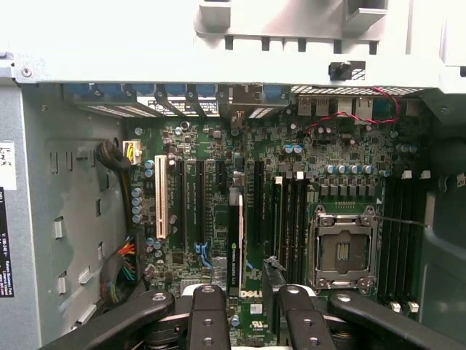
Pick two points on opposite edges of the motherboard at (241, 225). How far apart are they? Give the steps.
Real size: about 29.1 cm
Edges: (146, 238), (411, 204)
Size in pixels = sqrt((411 - 146)^2 + (238 - 204)^2) = 267 px
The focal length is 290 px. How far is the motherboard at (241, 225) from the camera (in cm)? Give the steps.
Distance from the camera = focal length * real size / size in pixels = 290 * 29.1 / 267 = 31.6 cm
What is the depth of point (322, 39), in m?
0.310
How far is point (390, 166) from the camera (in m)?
0.308
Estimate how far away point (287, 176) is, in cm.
28.8
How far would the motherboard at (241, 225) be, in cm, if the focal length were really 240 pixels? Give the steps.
Distance from the camera = focal length * real size / size in pixels = 240 * 29.1 / 267 = 26.2 cm
